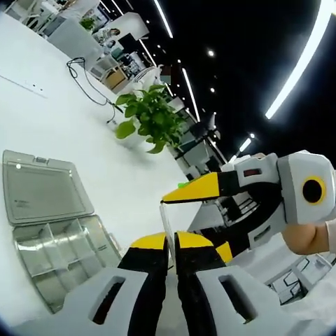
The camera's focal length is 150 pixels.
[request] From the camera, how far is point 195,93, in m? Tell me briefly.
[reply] Point 195,93 has a depth from the camera of 5.00 m.
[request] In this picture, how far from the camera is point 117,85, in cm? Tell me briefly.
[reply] The depth of point 117,85 is 382 cm.
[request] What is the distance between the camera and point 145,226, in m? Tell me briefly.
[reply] The distance between the lens and point 145,226 is 0.42 m.
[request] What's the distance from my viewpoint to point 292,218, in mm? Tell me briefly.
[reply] The range from the camera to point 292,218 is 109 mm.
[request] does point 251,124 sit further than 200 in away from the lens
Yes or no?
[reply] no
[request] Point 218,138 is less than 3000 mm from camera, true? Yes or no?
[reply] no
